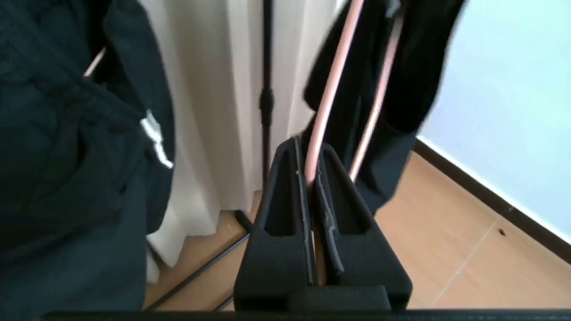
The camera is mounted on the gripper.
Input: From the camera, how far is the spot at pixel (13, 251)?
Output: about 0.8ft
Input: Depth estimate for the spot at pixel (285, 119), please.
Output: about 3.5ft
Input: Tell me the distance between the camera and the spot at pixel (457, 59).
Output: about 4.2ft
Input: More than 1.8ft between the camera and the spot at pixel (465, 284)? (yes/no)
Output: yes
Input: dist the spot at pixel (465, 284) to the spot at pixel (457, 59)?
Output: about 3.2ft
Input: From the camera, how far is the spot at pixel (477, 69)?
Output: about 4.0ft
